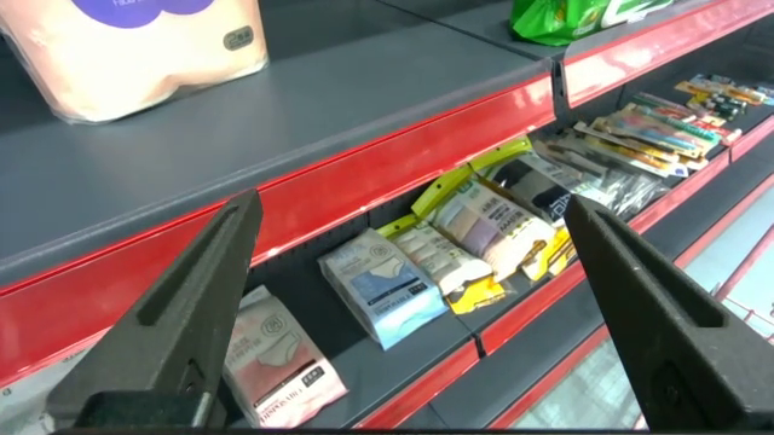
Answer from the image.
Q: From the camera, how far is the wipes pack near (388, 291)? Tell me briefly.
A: The camera is 628 millimeters from the wipes pack near (388, 291).
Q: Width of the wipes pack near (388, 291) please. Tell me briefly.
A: Approximately 127 millimeters.
